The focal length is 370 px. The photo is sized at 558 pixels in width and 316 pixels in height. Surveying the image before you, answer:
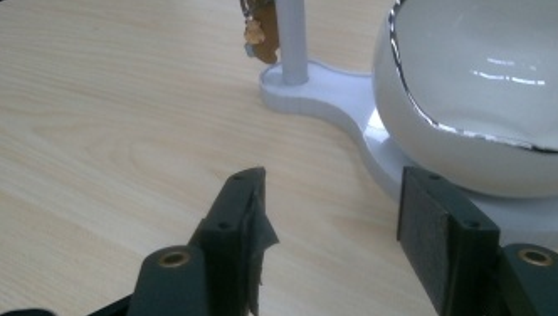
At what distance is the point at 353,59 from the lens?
0.330 m

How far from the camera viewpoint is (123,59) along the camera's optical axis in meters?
0.365

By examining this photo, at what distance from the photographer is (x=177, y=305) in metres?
0.056

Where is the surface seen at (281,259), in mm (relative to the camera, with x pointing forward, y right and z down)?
(191, 2, 54)

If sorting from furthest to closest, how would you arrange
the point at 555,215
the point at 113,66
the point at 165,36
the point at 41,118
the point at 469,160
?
1. the point at 165,36
2. the point at 113,66
3. the point at 41,118
4. the point at 555,215
5. the point at 469,160

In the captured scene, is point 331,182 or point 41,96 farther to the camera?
point 41,96

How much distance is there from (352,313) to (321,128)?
135 millimetres

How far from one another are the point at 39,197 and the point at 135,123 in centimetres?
8.3

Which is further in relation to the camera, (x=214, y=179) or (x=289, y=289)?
(x=214, y=179)

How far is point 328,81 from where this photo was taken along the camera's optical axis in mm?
278

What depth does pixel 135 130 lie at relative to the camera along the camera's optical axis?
0.934 ft

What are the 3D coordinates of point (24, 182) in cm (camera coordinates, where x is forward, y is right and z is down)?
(25.6, -17.2, 1.7)

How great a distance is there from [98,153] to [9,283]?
3.90 inches

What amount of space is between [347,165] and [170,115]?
0.481 feet

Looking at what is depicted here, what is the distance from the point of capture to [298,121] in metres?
0.271

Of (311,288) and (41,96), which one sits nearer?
(311,288)

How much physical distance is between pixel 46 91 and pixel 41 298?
0.211m

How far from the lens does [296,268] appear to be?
18.7cm

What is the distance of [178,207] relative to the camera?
0.739 ft

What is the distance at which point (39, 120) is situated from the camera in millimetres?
306

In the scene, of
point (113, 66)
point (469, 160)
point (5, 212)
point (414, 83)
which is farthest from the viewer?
point (113, 66)

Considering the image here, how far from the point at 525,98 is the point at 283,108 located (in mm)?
161

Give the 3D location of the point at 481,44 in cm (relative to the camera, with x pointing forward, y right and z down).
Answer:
(21.2, 12.0, -6.7)
